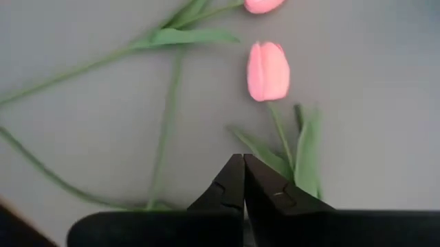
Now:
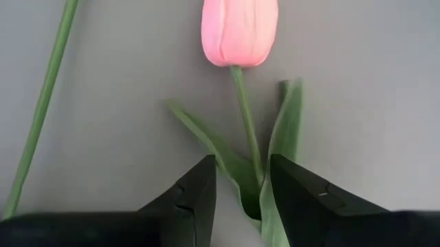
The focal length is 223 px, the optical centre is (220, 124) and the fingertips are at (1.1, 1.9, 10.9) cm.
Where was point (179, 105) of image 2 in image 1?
[237, 127]
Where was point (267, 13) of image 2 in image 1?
[282, 71]
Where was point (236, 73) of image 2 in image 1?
[270, 104]
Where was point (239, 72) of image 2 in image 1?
[271, 103]
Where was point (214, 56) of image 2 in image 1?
[255, 98]
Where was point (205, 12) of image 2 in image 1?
[250, 72]
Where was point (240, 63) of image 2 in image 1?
[271, 100]
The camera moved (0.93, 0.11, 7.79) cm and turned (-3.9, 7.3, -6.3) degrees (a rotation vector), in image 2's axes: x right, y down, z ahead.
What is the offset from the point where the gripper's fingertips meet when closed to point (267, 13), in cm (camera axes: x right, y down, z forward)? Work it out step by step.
Same point in image 1: (282, 71)
Lens distortion: small
Without the rotation = (282, 71) rotated by (3.9, -7.3, 6.3) degrees = (259, 62)
Shift in y = 62 - 13 = 49 px
Pixels from centre = 62 - 124 = -62 px
Depth = (focal length · move down - pixels from centre · move ahead) / shift = (223 · 0.11 - (-62) · 7.79) / 49 = (24.53 - (-482.98)) / 49 = 507.51 / 49 = 10.4 cm
Right of the camera = (x - centre x) · depth / focal length = (267 - 220) · 10.4 / 223 = 2.2 cm
Down from the camera = (y - centre y) · depth / focal length = (13 - 124) · 10.4 / 223 = -5.2 cm
From the fingertips = (right, down, depth) - fingertips = (2.2, -5.2, 10.4) - (1.1, 1.9, 10.9) = (1.1, -7.1, -0.5) cm
If I closed now, would that point be between the fingertips? no
